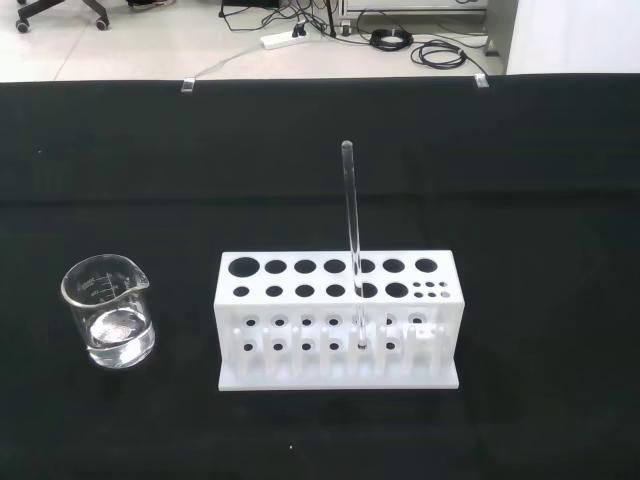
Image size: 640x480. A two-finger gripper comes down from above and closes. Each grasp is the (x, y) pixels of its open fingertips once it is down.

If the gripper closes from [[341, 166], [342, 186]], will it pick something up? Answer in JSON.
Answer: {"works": true}

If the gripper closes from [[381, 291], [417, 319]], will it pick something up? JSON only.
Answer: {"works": false, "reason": "too_narrow"}

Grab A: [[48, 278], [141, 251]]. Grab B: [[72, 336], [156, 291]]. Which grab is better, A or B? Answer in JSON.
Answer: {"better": "B", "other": "misses"}

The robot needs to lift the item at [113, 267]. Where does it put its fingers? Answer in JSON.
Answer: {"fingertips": [[58, 315], [155, 283]]}

